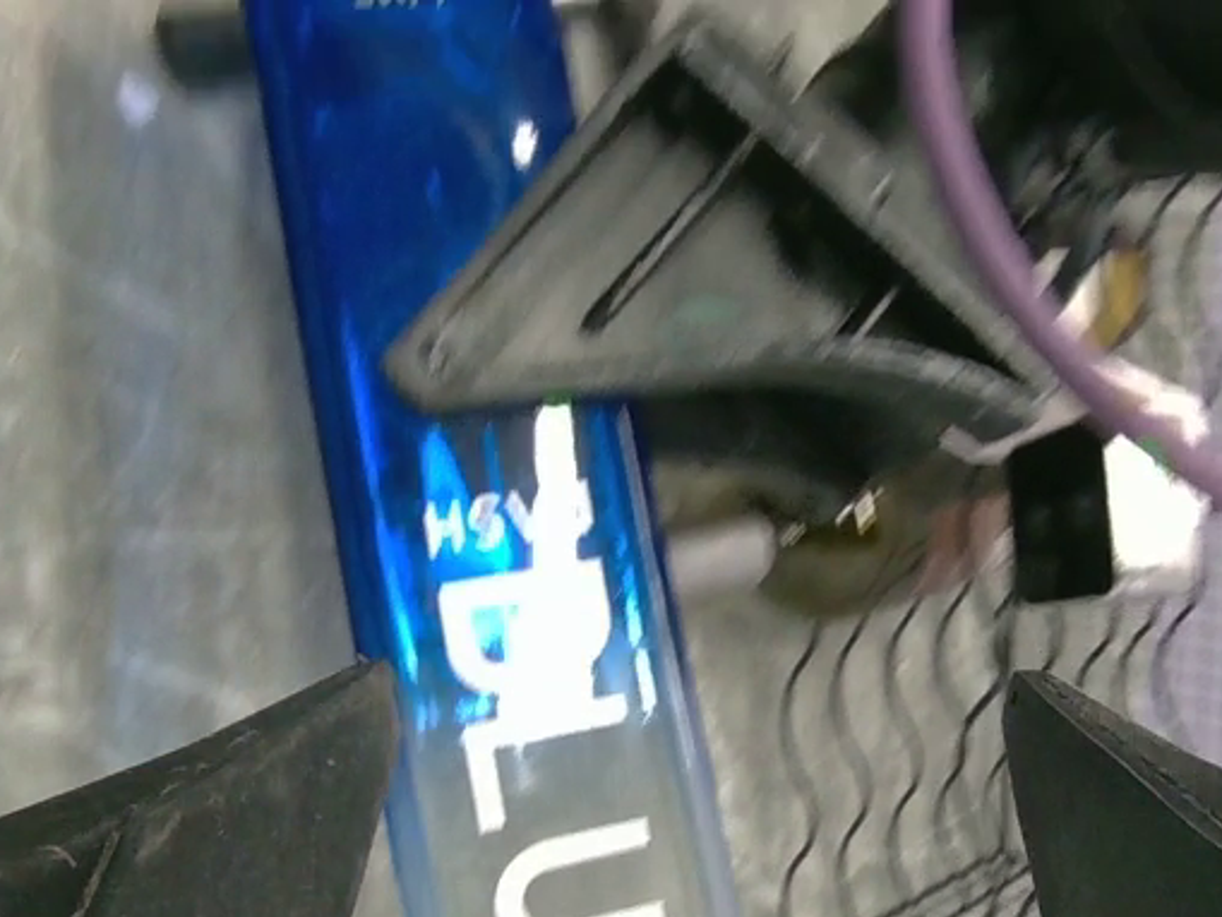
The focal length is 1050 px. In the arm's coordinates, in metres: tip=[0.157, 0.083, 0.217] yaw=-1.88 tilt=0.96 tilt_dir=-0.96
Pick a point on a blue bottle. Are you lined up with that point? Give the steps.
Blue bottle: pixel (555, 826)
Spot straight below the gripper: (518, 641)
Error right in the picture ~ 0.001 m
Error up in the picture ~ -0.032 m
Picture right, in the arm's axes = (cos(yaw), sin(yaw)) = (cos(-1.88), sin(-1.88)) = (-0.304, -0.953)
Picture up, in the arm's axes = (-sin(yaw), cos(yaw)) = (0.953, -0.304)
Move = error right * picture right + error up * picture up = 0.001 * (-0.304, -0.953) + (-0.032) * (0.953, -0.304) = (-0.031, 0.009) m
New position = tip + move = (0.157, 0.083) + (-0.031, 0.009) = (0.126, 0.092) m
Distance to move = sqrt((-0.031)**2 + 0.009**2) = 0.032 m
Lined up (within 0.02 m)? 0.032 >= 0.02, so no
